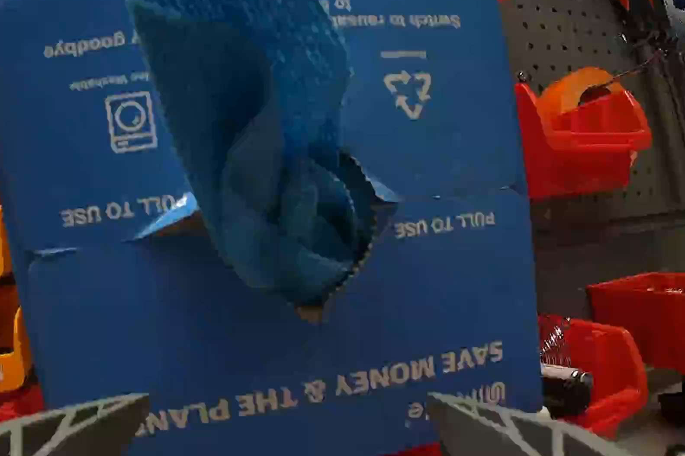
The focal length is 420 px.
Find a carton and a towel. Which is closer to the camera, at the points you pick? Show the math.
Carton: at (272, 335), depth ≈ 13.9 cm
Towel: at (250, 107), depth ≈ 9.3 cm
Compare the depths: 9.3 < 13.9
Closer to the camera: towel
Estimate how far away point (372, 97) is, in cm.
13.7
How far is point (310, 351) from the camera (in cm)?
14.2
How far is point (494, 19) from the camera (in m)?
0.142
